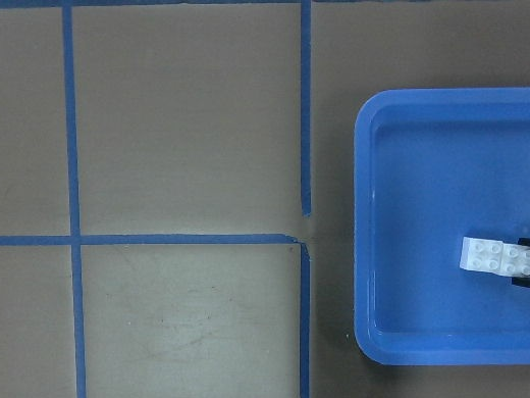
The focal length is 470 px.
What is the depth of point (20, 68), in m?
0.485
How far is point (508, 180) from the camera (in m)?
0.479
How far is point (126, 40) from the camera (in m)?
0.480
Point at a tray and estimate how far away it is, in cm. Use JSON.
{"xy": [366, 204], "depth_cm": 45.5}
